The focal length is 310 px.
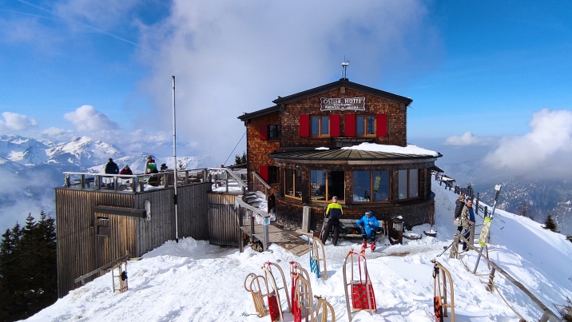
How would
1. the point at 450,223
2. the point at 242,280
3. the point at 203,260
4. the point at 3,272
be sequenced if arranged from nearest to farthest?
the point at 242,280, the point at 203,260, the point at 450,223, the point at 3,272

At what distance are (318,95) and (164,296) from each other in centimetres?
1246

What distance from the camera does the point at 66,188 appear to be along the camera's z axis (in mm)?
17368

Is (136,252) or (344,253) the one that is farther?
(136,252)

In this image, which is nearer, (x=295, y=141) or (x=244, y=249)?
(x=244, y=249)

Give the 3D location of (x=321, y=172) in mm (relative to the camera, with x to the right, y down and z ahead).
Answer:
(1774, 531, 14660)

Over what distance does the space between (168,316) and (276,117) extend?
1482cm

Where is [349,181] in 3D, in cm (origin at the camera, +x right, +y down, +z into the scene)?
(298, 95, 1398)

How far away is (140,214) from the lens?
1465 centimetres

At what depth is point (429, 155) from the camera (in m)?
14.6

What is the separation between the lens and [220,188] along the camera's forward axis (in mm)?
19401

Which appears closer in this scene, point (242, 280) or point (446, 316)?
point (446, 316)

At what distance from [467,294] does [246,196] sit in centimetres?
1183

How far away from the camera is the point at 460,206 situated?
1071 cm

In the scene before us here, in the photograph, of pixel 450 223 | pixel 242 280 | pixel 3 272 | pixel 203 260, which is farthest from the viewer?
pixel 3 272

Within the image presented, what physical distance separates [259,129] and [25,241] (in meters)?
22.5

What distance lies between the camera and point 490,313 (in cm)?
661

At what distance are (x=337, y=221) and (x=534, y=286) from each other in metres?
6.68

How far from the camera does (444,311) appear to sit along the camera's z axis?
6.08 m

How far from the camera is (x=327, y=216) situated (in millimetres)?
11962

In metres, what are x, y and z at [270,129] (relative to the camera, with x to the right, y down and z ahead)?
(-0.92, -2.19, 21.46)

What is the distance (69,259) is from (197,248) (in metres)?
6.74

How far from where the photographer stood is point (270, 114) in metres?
21.2
